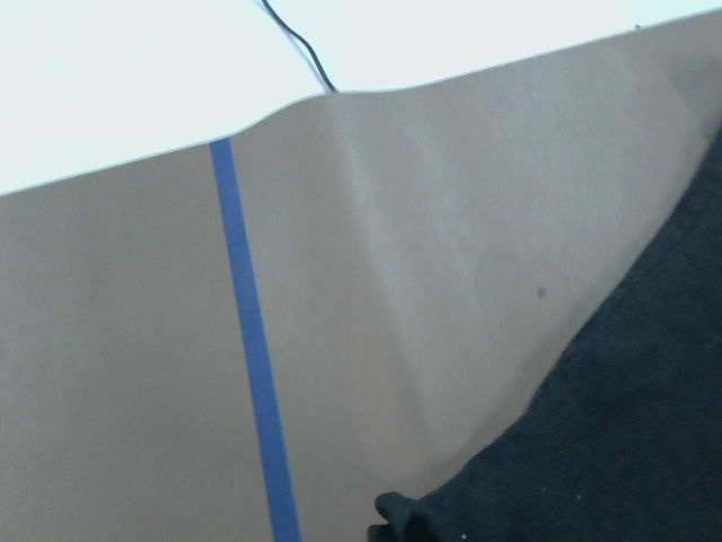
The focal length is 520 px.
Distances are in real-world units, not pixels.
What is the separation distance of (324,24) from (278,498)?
1.194 feet

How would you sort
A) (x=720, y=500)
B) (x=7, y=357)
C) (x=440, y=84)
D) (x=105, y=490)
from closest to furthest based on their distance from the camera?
(x=720, y=500)
(x=105, y=490)
(x=7, y=357)
(x=440, y=84)

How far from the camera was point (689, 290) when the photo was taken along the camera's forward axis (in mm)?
208

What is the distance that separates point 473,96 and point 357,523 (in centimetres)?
19.9

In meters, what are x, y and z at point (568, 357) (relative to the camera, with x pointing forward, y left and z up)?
(0.204, -0.080, -0.032)

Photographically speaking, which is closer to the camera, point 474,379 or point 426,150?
point 474,379

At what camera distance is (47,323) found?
231mm

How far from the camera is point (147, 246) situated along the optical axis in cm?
24.1

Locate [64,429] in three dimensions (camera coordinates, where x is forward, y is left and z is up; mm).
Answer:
(214, 121, -63)

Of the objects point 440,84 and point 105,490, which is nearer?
point 105,490

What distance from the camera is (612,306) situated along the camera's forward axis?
0.210 meters

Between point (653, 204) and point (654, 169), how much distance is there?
0.018 meters

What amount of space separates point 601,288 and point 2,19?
0.520 meters

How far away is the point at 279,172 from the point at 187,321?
0.266 feet

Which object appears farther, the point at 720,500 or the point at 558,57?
the point at 558,57

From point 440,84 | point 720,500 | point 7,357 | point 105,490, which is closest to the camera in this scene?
point 720,500

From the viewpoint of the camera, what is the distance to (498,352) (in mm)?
211

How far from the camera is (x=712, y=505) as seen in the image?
18.1 centimetres

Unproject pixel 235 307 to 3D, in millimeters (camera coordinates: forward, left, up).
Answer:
(227, 55, -15)

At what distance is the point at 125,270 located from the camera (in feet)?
0.780

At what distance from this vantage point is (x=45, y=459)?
210 mm

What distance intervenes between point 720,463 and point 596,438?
0.141 ft

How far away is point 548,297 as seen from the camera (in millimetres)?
218
